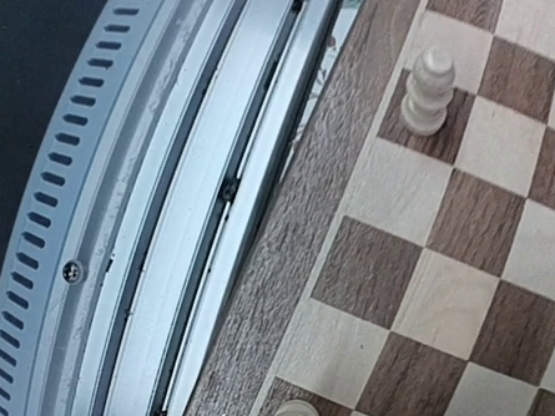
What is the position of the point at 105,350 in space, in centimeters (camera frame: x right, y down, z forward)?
(-8.0, 6.5, 17.8)

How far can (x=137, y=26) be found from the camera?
0.206 meters

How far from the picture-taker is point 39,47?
220mm

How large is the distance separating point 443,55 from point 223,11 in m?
0.130

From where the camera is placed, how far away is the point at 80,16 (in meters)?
0.218

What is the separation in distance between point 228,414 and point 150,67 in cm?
16.2

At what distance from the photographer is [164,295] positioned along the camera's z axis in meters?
0.178

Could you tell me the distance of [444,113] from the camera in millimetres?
139

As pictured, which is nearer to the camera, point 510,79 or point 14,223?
point 510,79

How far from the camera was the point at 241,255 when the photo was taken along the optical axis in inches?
6.89

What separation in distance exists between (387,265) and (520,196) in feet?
0.180

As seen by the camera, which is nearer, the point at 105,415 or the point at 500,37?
the point at 500,37

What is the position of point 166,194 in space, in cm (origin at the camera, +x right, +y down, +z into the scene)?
(-5.0, -0.6, 18.9)

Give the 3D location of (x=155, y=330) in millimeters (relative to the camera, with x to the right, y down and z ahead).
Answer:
(-54, 53, 176)

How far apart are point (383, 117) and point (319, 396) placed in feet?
0.333

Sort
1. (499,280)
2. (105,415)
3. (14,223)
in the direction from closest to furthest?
(499,280)
(105,415)
(14,223)

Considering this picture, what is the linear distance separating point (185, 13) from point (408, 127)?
13.2 cm

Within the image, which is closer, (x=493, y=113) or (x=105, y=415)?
(x=493, y=113)

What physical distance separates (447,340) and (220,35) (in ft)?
0.552

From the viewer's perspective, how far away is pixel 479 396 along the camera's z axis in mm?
124

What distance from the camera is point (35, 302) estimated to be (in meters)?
0.189

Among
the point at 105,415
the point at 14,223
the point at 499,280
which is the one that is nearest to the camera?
the point at 499,280

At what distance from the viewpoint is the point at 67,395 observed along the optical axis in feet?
0.581
